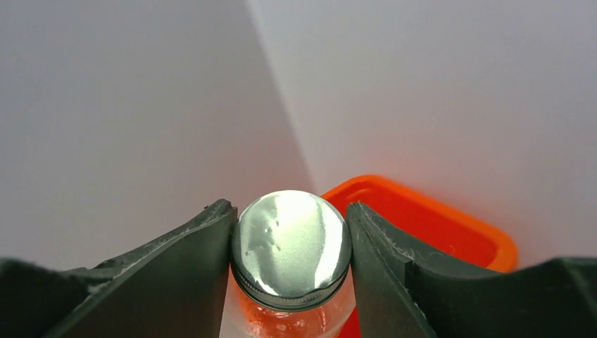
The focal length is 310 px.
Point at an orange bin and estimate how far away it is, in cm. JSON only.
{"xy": [450, 218], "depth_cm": 40.0}
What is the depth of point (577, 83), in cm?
26.6
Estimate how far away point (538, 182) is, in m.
0.33
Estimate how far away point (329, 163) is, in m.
0.63
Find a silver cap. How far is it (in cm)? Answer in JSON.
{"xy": [291, 243], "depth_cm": 11.7}
